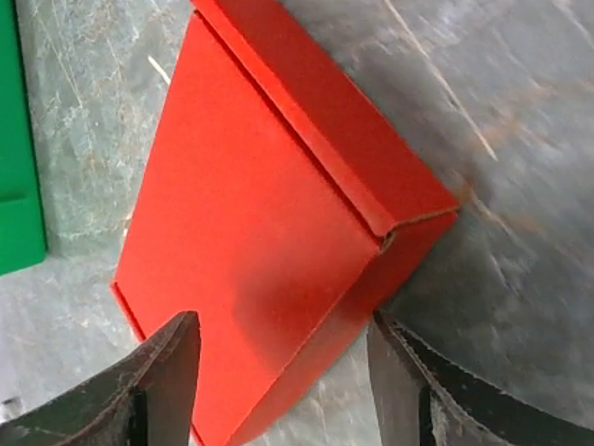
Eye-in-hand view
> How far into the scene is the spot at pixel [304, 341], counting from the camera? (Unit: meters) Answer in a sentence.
From the lens, the spot at pixel [304, 341] is about 0.134 m away.
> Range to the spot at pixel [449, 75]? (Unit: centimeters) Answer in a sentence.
Looking through the camera, the spot at pixel [449, 75] is about 12.3 cm away.
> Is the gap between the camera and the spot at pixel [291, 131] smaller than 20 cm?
yes
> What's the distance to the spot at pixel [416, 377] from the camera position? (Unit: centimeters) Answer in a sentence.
Looking through the camera, the spot at pixel [416, 377] is about 9.9 cm away.
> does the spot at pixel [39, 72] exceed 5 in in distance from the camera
yes
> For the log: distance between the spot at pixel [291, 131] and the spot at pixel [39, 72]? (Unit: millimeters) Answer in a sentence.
Taking depth into account, the spot at pixel [291, 131] and the spot at pixel [39, 72] are 232 mm apart.
